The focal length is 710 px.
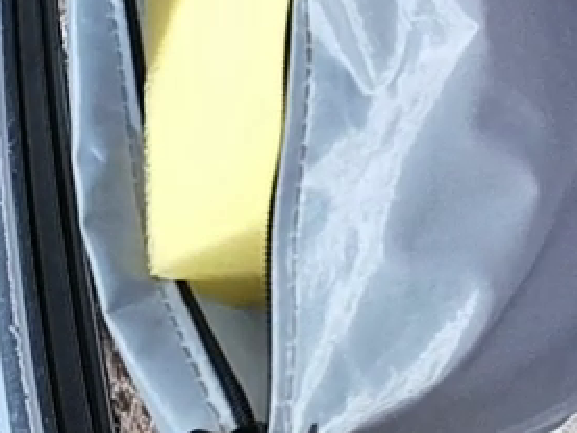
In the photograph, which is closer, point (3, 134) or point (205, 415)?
point (205, 415)

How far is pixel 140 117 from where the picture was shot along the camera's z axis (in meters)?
0.138

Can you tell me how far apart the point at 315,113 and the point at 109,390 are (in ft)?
0.700

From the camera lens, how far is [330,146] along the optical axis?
102 millimetres

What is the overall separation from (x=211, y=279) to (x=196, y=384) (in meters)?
0.020

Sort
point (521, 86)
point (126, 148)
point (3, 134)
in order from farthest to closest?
point (3, 134) → point (126, 148) → point (521, 86)

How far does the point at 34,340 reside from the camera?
1.071ft

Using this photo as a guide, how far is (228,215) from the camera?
0.118 m

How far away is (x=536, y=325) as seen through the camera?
0.092 metres

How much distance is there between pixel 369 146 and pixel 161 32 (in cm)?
6.5

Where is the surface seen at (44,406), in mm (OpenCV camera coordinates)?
(-115, 91, 317)

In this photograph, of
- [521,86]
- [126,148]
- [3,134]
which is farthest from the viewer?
[3,134]

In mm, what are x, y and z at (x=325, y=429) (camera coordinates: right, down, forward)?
(5, 26, 84)

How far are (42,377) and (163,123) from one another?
22.9 centimetres

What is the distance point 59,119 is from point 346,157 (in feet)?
0.864

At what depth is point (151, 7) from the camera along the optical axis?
0.146 metres

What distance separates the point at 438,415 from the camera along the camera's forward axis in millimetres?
88

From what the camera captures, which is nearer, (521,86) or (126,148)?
(521,86)

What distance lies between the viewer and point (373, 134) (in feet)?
0.319

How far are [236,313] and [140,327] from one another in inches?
0.66

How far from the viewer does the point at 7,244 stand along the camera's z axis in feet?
1.126

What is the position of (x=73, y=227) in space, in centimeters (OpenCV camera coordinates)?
(-9.6, 0.5, 31.0)

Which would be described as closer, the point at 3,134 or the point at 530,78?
the point at 530,78
